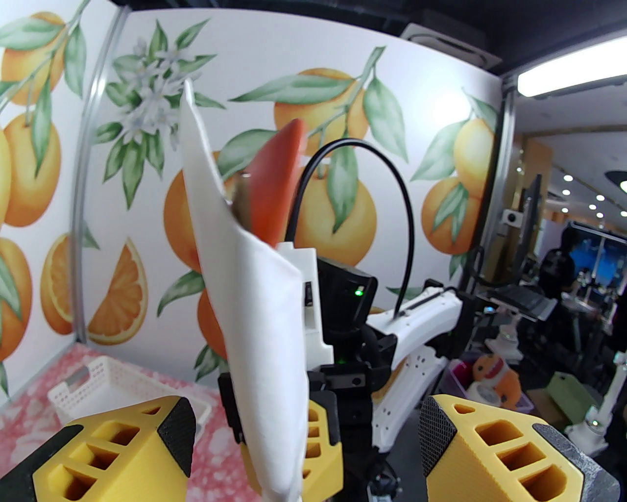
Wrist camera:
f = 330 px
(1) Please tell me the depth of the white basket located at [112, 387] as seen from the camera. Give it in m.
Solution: ~0.620 m
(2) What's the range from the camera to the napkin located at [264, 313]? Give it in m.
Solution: ~0.061 m
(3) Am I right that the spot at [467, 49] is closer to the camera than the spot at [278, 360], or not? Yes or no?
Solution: no
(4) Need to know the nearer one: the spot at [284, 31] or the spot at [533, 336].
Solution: the spot at [284, 31]
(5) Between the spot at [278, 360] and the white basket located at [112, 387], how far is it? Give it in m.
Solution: ~0.768 m
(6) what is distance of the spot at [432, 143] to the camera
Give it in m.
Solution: ~0.683 m
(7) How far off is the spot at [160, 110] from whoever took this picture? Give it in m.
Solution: ~0.663 m
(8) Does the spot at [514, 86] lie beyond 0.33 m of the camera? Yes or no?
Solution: yes
